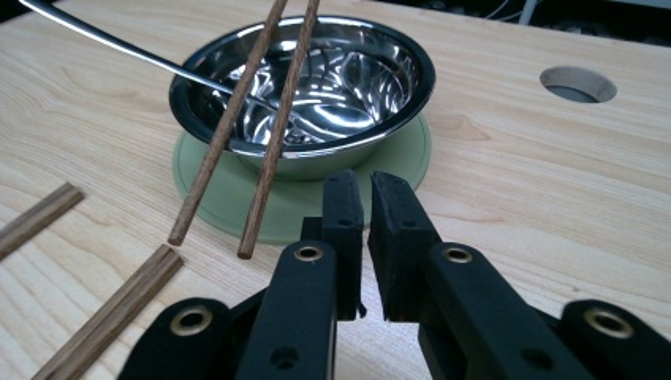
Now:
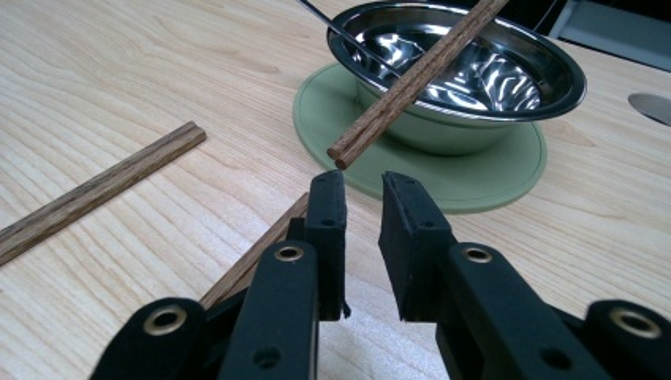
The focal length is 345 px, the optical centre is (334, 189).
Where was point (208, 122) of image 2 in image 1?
[90, 178]
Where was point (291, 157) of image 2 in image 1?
[164, 204]
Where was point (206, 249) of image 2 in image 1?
[60, 318]
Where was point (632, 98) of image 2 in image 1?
[547, 74]
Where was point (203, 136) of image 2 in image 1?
[79, 196]
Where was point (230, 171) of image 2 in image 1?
[100, 229]
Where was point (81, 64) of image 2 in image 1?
out of view
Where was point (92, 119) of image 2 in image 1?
out of view
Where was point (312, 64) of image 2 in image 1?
hidden
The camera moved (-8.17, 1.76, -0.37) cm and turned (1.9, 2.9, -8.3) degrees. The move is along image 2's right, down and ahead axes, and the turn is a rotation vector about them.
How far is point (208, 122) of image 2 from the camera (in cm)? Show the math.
In image 1: (90, 178)
Lens distortion: small
Corrected for the turn = (90, 178) rotated by (-1.9, -2.9, 8.3) degrees = (67, 152)
Parallax in x = 67 - 208 = -141 px
Pixels from centre = 67 - 334 = -267 px
Depth = (focal length * move right - pixels from centre * move ahead) / parallax = (345 * (-8.17) - (-267) * (-0.37)) / (-141) = (-2818.65 - 98.79) / (-141) = -2917.44 / (-141) = 20.7 cm
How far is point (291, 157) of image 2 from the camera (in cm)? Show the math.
In image 1: (164, 204)
Lens distortion: small
Corrected for the turn = (164, 204) rotated by (-1.9, -2.9, 8.3) degrees = (140, 189)
Parallax in x = 140 - 291 = -151 px
Pixels from centre = 140 - 334 = -194 px
Depth = (focal length * move right - pixels from centre * move ahead) / parallax = (345 * (-8.17) - (-194) * (-0.37)) / (-151) = (-2818.65 - 71.78) / (-151) = -2890.43 / (-151) = 19.1 cm
